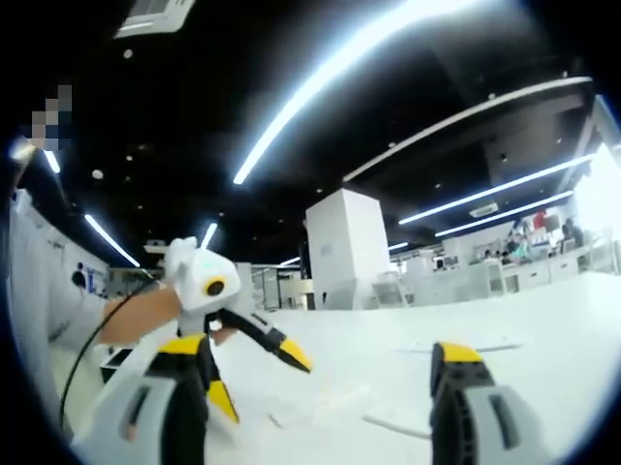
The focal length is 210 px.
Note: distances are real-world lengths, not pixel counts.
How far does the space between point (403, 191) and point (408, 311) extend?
3363 millimetres

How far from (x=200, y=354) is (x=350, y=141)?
9.366 ft

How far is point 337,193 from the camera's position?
3.288m

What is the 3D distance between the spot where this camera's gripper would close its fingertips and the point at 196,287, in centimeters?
13.6

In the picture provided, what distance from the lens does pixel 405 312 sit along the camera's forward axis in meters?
0.805

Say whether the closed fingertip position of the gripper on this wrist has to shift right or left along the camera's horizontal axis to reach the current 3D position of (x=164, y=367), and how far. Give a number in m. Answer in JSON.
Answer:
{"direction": "left", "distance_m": 0.079}

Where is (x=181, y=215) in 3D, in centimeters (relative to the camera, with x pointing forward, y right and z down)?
(348.9, -279.3, -59.9)

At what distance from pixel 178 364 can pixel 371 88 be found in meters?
2.461

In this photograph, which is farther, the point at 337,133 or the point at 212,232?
the point at 212,232

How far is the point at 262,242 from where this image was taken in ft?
16.607

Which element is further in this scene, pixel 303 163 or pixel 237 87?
pixel 303 163

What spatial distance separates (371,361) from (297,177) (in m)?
3.090

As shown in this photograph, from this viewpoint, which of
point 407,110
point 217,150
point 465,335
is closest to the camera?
point 465,335

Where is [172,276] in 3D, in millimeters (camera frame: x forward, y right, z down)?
(173, -153, 34)

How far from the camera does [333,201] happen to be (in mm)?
3330

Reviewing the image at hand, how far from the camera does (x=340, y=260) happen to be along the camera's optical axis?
9.898 ft

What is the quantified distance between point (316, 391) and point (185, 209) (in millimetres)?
4131

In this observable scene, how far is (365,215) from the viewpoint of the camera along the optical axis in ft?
10.972

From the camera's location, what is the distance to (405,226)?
485.9 centimetres

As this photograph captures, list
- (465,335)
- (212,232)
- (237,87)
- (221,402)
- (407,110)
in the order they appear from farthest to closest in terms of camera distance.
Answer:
(212,232)
(407,110)
(237,87)
(465,335)
(221,402)

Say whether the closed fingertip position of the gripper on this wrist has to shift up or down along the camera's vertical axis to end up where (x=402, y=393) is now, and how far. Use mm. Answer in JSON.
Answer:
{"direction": "down", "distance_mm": 127}

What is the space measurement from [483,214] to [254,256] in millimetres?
6126

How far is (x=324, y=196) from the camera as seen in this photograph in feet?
11.880

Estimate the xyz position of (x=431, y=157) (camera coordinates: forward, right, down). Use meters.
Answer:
(2.713, 1.844, -1.418)

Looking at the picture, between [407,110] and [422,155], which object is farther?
[422,155]

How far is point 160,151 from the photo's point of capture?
6.416 feet

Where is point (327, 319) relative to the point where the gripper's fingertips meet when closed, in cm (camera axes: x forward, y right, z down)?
(88.0, 4.0, 33.3)
